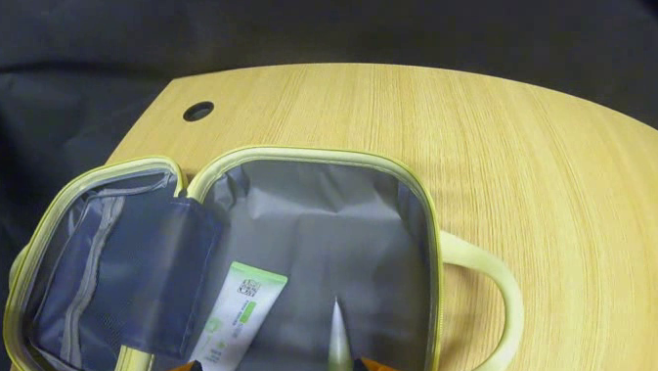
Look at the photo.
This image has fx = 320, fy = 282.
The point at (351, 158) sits 28.4 centimeters from the camera.
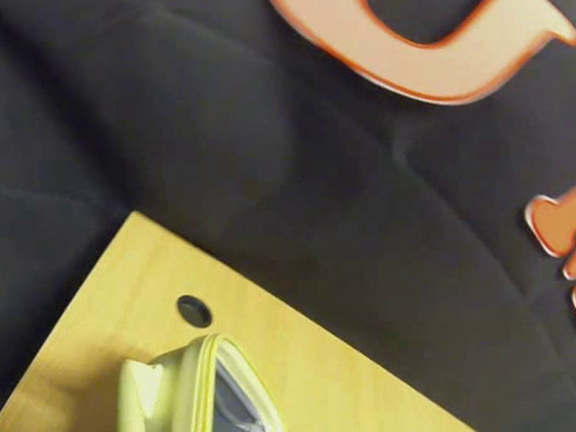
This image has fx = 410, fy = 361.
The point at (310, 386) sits 57.9 centimeters from the camera.
